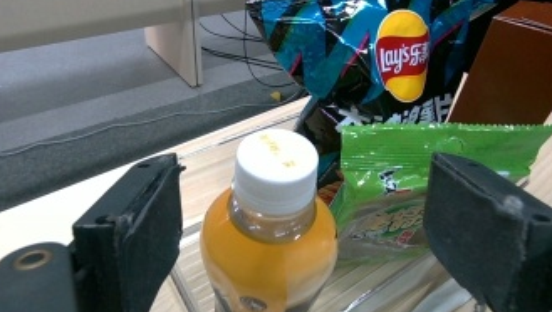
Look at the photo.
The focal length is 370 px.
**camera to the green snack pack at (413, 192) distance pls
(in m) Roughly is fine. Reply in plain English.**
Estimated at 0.19m.

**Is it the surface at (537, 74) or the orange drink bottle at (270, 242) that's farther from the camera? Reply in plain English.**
I think the surface at (537, 74).

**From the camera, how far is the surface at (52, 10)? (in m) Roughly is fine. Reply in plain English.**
Looks like 1.18m.

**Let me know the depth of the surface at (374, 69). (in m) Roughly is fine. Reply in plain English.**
That's 0.21m.

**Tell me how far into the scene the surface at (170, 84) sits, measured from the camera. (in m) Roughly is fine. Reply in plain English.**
Roughly 1.74m.

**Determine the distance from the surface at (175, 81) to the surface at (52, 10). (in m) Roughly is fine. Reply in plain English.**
Somewhere around 0.64m.

